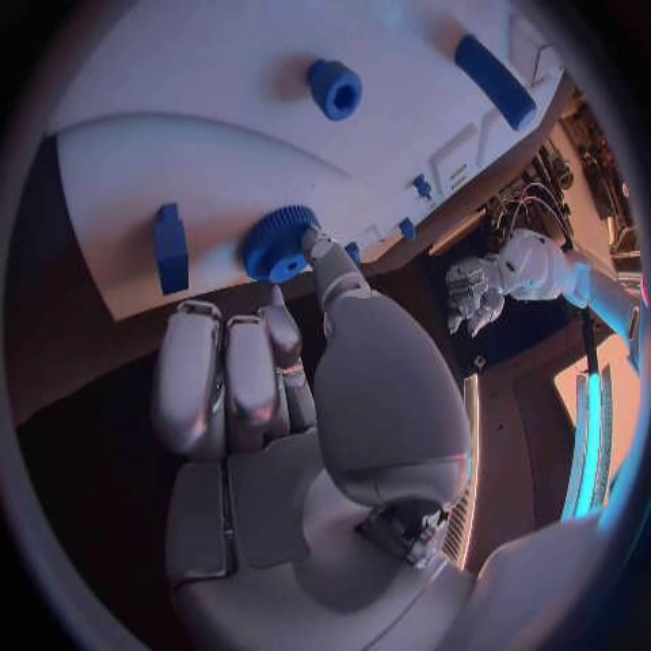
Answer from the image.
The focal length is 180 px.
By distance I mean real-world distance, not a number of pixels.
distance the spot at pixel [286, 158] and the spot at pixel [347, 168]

4.6 cm

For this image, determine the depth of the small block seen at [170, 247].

5.1 cm

